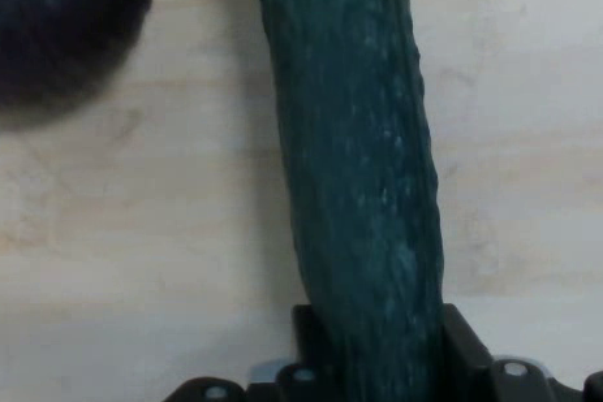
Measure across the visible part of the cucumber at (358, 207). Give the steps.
Physical size ≈ 3.2 cm
Edge pixels: (293, 218), (435, 196)
Size in the image = √((435 - 293)² + (218 - 196)²) = 144 px
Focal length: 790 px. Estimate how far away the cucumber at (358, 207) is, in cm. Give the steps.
Depth = focal length × physical size / size in the image = 790 × 3.2 / 144 = 17.6 cm
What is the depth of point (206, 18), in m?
0.252
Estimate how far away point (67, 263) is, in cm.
23.3
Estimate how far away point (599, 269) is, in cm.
22.7
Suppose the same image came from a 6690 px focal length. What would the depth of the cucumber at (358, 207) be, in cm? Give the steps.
Depth = focal length × physical size / size in the image = 6690 × 3.2 / 144 = 148.7 cm
